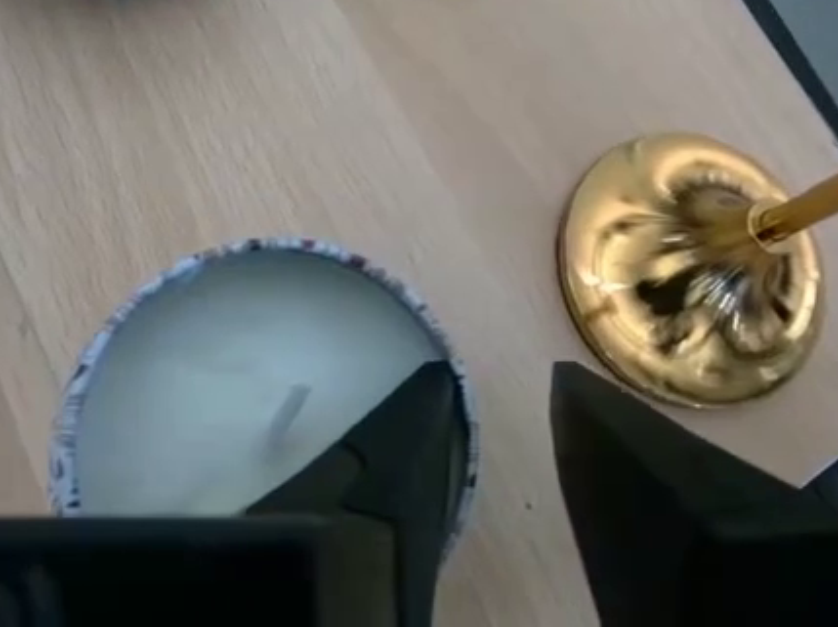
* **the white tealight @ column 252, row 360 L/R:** Left
